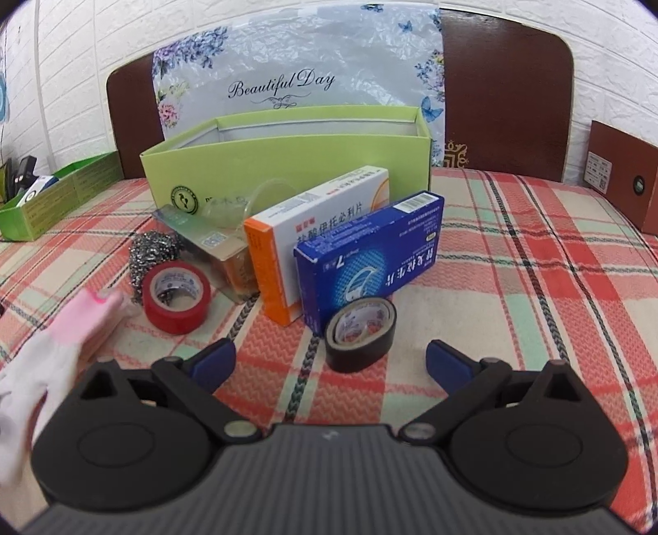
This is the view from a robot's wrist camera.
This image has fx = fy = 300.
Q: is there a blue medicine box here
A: yes
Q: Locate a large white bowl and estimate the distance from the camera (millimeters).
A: I'd need a view that shows the large white bowl, and this one doesn't.
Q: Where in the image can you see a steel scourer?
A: (152, 250)
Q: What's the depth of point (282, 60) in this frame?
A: 372 mm
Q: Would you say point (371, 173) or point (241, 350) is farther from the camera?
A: point (371, 173)
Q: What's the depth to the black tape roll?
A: 151 mm
